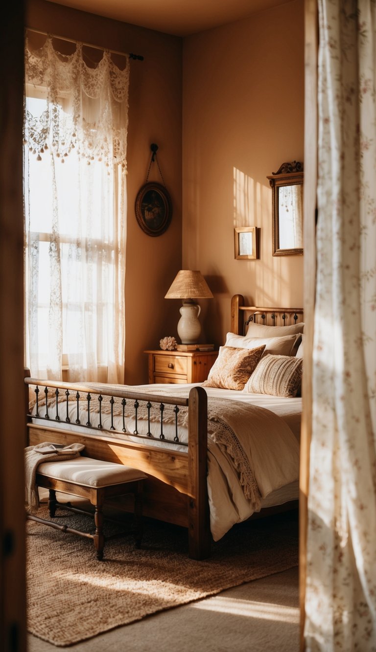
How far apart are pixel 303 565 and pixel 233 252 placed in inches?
165

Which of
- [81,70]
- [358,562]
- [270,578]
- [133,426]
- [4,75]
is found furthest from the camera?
[81,70]

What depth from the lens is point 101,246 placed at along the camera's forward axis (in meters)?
5.87

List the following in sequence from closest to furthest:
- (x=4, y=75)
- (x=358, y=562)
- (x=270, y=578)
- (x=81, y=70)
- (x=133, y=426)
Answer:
1. (x=4, y=75)
2. (x=358, y=562)
3. (x=270, y=578)
4. (x=133, y=426)
5. (x=81, y=70)

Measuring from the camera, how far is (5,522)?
1500mm

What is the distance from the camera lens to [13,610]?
1.49 m

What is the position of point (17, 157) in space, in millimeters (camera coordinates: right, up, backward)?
(-353, 348, -1502)

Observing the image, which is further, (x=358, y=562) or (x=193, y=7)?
(x=193, y=7)

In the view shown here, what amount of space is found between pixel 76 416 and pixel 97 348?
158cm

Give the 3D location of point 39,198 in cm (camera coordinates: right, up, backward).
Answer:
(-111, 95, -543)

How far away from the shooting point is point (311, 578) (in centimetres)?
218

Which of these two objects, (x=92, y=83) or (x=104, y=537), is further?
(x=92, y=83)

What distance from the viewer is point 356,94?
227 centimetres

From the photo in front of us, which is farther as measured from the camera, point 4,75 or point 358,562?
point 358,562

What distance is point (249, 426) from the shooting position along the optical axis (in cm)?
372

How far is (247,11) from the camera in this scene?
5.86 metres

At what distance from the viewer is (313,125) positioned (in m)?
2.25

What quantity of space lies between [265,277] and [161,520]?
268 cm

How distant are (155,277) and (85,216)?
3.14 ft

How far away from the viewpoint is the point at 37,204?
541 cm

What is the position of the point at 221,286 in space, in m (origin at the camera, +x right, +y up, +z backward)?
(0.29, 0.34, -6.29)

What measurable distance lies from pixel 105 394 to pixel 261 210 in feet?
8.40

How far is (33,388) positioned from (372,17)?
12.1ft
